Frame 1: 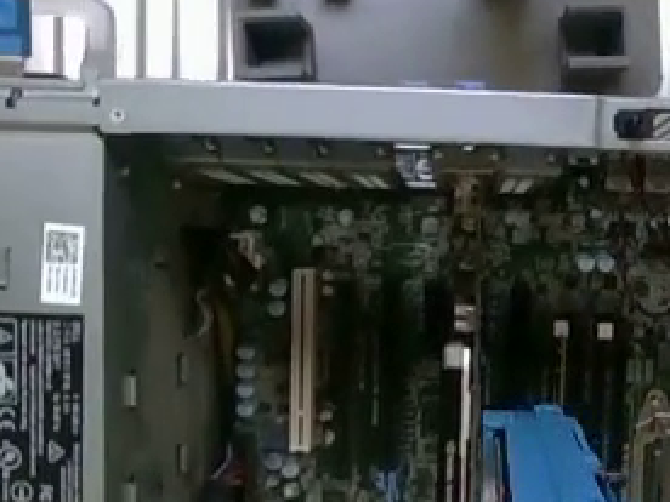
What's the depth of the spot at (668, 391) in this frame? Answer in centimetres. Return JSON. {"result_cm": 43.6}
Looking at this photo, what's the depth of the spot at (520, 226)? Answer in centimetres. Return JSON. {"result_cm": 44.6}
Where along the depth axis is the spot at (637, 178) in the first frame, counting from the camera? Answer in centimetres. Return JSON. {"result_cm": 42.9}
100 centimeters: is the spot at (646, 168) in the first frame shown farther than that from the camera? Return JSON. {"result": false}
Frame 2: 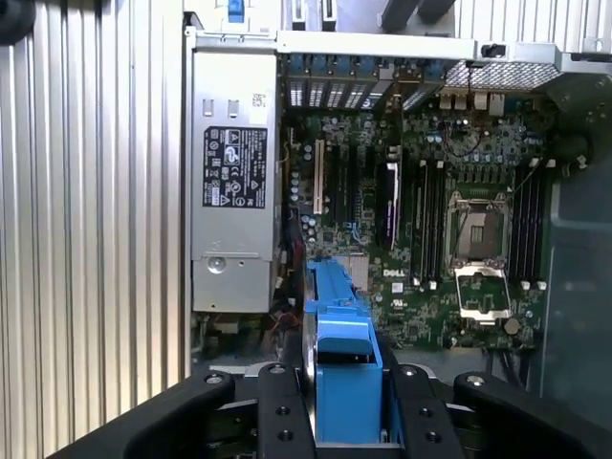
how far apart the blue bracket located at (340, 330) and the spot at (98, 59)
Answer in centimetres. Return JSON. {"result_cm": 48.3}
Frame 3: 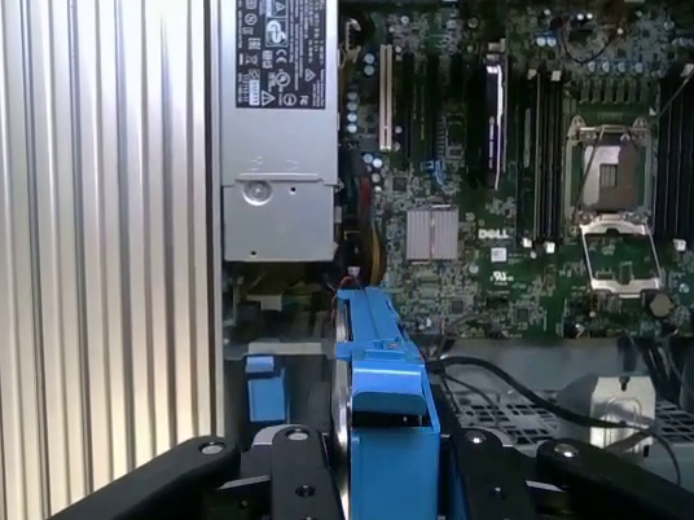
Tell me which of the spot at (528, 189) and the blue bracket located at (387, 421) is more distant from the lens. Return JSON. {"result": "spot at (528, 189)"}
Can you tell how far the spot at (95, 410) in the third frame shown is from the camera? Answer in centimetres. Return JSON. {"result_cm": 45.8}
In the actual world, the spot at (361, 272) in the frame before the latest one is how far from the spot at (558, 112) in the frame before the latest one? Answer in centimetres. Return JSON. {"result_cm": 30.0}
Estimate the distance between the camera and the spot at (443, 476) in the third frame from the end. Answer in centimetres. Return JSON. {"result_cm": 39.1}
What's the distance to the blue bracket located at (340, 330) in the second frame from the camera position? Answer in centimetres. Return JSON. {"result_cm": 12.5}
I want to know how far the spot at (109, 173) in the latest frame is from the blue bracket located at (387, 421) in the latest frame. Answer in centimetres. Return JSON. {"result_cm": 40.4}
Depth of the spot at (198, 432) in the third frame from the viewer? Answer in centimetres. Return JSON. {"result_cm": 46.7}
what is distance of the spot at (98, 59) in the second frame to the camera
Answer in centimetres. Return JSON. {"result_cm": 45.1}
